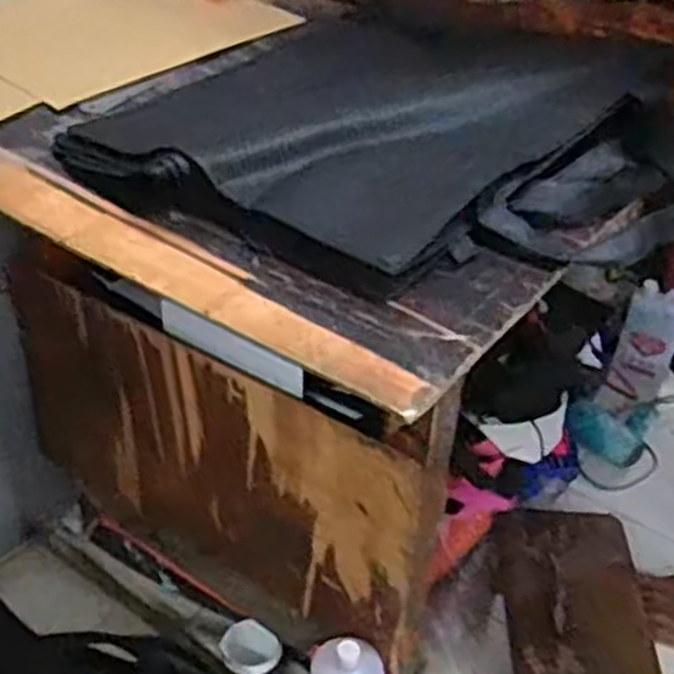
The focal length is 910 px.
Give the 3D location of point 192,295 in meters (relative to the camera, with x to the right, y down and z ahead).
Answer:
(-0.097, -0.028, 0.605)

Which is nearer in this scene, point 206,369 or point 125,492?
point 206,369

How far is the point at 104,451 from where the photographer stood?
1.229 meters

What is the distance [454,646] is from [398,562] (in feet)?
1.241

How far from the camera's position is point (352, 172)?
0.671 m

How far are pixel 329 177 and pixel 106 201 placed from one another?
173 mm

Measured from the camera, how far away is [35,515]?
1349mm

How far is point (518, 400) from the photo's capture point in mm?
1036

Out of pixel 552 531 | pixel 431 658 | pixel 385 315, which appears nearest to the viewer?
pixel 385 315

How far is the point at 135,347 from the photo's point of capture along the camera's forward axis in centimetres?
103.8

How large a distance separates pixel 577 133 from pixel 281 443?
1.409 feet

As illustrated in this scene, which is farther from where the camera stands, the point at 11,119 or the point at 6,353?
the point at 6,353

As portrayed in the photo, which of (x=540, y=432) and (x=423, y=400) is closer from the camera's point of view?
(x=423, y=400)

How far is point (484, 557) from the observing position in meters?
1.330

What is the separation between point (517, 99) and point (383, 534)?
44.0 centimetres

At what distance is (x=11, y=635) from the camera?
3.432ft

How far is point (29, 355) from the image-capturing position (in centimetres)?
120.8

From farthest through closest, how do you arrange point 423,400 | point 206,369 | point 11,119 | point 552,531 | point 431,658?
point 552,531 > point 431,658 > point 206,369 > point 11,119 > point 423,400

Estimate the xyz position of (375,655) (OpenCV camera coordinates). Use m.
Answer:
(0.044, 0.366, 1.040)

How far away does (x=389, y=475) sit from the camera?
86.8cm

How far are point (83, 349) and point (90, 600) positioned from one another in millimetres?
392

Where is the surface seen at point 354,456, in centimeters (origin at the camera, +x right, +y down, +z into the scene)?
(1.7, 11.7, 88.4)

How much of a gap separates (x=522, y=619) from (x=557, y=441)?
0.990ft
